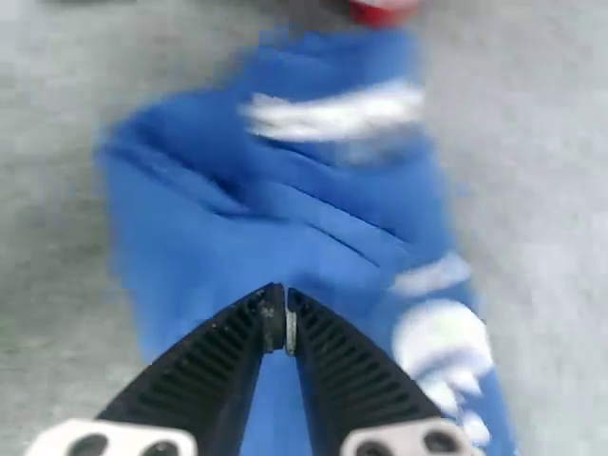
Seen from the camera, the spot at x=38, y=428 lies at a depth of 16.0 centimetres.
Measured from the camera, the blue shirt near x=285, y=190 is 14.4 centimetres away.
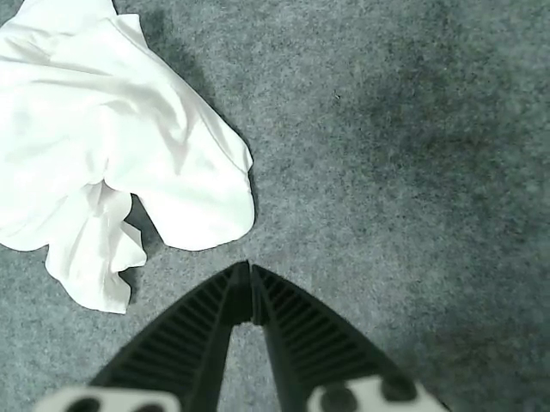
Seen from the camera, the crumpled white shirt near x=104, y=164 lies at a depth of 21.9 centimetres.
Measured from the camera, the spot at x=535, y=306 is 23.5 centimetres away.
